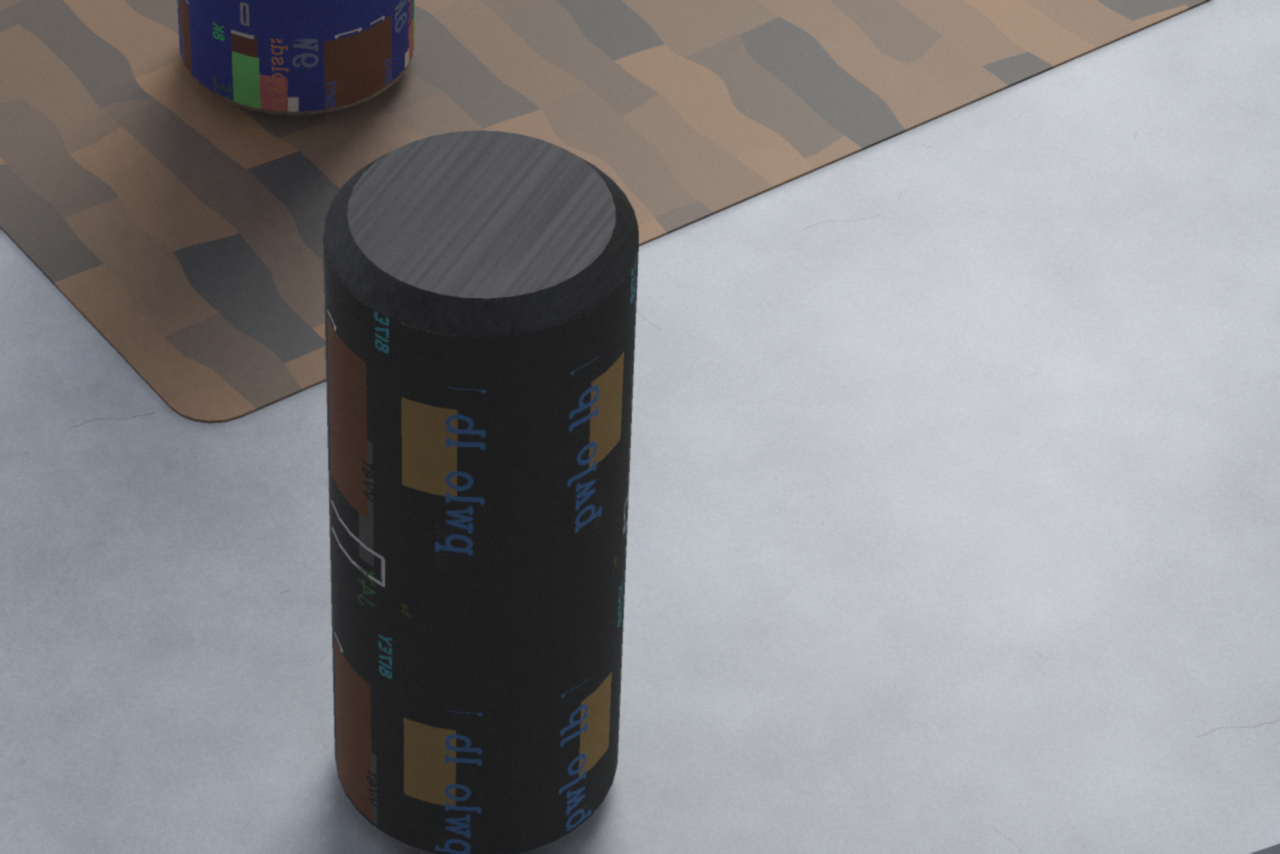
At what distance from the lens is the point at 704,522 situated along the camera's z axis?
85.6 cm

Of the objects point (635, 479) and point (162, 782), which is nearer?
point (162, 782)

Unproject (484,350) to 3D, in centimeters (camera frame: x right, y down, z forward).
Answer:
(-2.5, -1.3, 69.9)

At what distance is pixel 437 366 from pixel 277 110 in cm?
25.2

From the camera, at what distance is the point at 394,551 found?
2.409 ft

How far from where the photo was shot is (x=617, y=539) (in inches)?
29.52

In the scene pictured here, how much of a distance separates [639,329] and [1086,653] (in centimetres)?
12.9

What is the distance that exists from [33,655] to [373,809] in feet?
0.271

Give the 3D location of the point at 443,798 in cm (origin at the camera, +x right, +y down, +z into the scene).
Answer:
(-3.6, 6.7, 77.0)

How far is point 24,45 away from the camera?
96.6cm

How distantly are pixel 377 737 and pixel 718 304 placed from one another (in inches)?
6.82

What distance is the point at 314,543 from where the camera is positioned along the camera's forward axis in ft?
2.780

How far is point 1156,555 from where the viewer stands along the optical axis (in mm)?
852

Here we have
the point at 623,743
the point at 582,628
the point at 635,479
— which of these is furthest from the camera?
the point at 635,479

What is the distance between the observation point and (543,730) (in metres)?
0.762

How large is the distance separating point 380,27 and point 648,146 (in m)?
0.065

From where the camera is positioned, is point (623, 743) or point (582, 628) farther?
point (623, 743)

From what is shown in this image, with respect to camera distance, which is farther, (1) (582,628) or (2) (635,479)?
(2) (635,479)

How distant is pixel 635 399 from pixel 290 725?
11.7cm

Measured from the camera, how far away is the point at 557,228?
0.711m

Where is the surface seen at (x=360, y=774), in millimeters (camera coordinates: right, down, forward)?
(-51, 64, 780)

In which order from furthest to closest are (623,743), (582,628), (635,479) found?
(635,479), (623,743), (582,628)

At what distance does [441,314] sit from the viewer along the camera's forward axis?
0.697 meters
